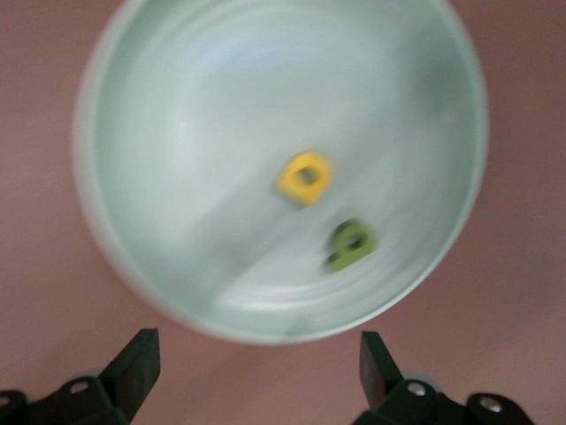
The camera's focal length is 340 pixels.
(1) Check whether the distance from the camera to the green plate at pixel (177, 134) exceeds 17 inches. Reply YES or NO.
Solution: NO
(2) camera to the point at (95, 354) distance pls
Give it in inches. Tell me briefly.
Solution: It's 8.4 inches away.
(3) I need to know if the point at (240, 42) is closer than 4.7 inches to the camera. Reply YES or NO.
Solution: NO
